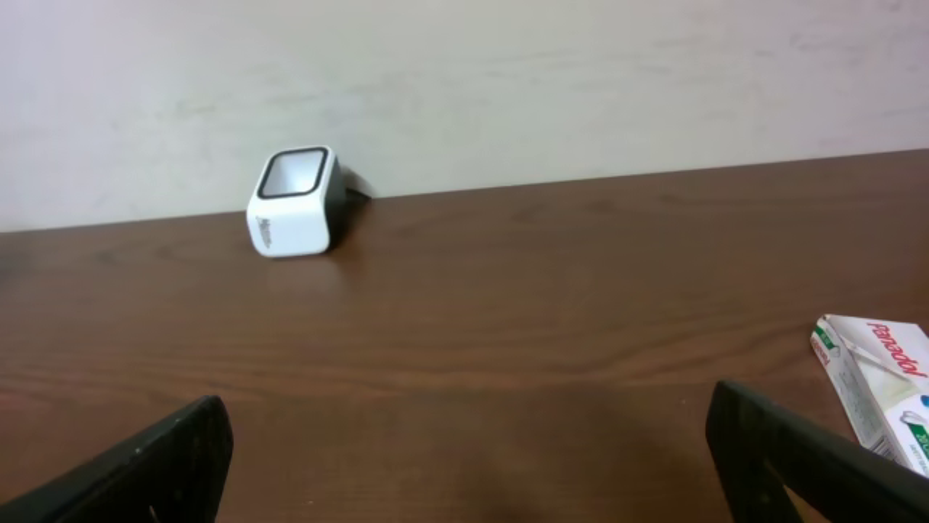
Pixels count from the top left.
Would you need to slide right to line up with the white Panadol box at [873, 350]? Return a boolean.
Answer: True
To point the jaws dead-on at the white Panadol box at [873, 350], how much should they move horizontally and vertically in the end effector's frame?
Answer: Right by 0.233 m and down by 0.086 m.
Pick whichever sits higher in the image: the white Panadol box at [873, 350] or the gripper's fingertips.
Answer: The white Panadol box at [873, 350].
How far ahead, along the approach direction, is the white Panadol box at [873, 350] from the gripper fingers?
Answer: Approx. 0.149 m.
